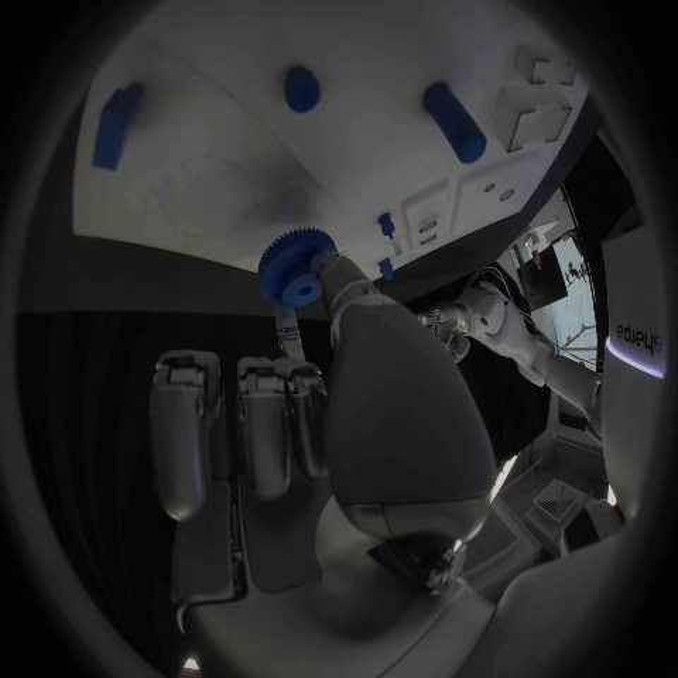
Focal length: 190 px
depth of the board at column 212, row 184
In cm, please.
Approximately 8.9 centimeters.
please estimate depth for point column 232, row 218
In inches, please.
4.7 inches from the camera.
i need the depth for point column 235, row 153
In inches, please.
3.1 inches.
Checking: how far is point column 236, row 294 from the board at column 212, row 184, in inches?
I'd say 6.2 inches.
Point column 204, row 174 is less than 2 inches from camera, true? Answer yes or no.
no
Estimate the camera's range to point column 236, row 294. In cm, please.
Estimated at 23.3 centimeters.
